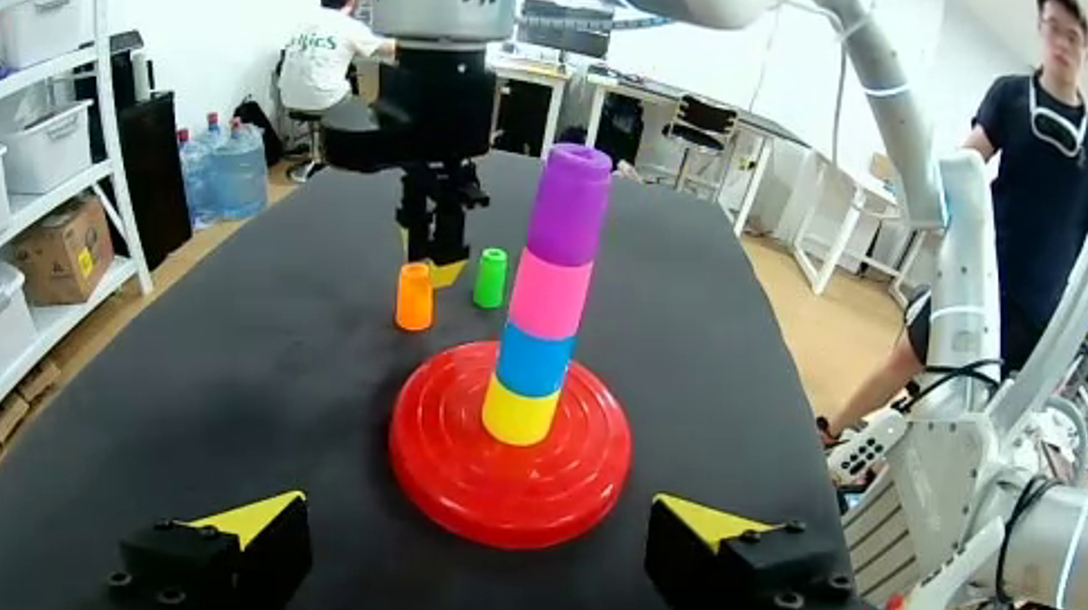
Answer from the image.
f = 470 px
What width must the gripper clear to close on the purple cylinder seen at (x=573, y=193)?
Around 3 centimetres
need distance the green cylinder seen at (x=492, y=261) to the purple cylinder seen at (x=573, y=193)
Around 23 centimetres
The green cylinder seen at (x=492, y=261) and the purple cylinder seen at (x=573, y=193): which of them is farther from the lens?
The green cylinder
